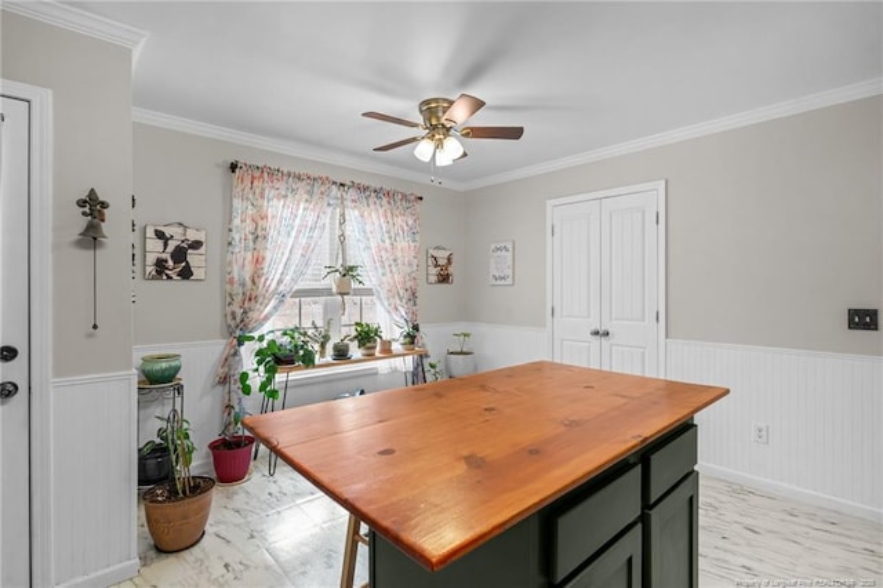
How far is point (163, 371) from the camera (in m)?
2.744
